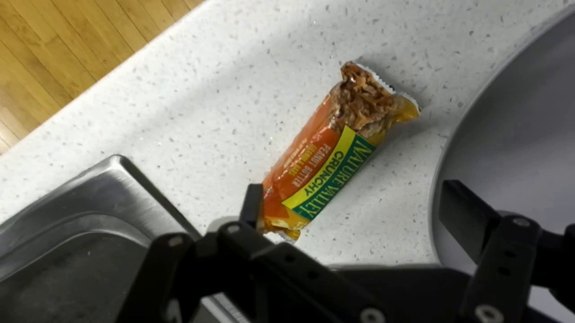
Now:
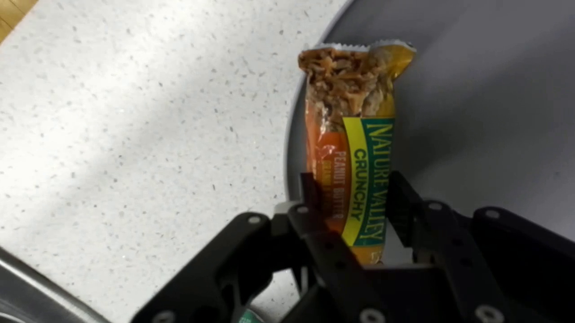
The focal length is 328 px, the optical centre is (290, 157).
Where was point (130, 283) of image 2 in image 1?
hidden
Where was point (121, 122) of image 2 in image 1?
[292, 92]
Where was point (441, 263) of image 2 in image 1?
on the gripper
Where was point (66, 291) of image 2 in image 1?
[196, 231]
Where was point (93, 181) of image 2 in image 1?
[250, 140]
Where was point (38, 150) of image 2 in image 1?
[210, 104]
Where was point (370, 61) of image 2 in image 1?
moved
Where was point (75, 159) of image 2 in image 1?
[241, 117]
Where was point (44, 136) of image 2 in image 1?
[219, 92]
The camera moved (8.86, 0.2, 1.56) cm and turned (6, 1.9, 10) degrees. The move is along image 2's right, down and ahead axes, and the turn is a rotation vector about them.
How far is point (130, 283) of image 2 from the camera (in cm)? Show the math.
Match in image 1: hidden, so can't triangulate
Depth by eye ~ 22.9 cm
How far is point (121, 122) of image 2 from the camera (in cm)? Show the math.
Match in image 1: (292, 92)
Lens distortion: small
With the camera's turn undone = (292, 92) rotated by (-6, -1.9, -10) degrees = (273, 128)
Shift in x = 273 - 121 = 152 px
Pixels from centre = 273 - 290 = -17 px
Depth = (focal length * move right - pixels from centre * move ahead) / shift = (328 * 8.86 - (-17) * 1.56) / 152 = (2906.08 - (-26.52)) / 152 = 2932.6 / 152 = 19.3 cm
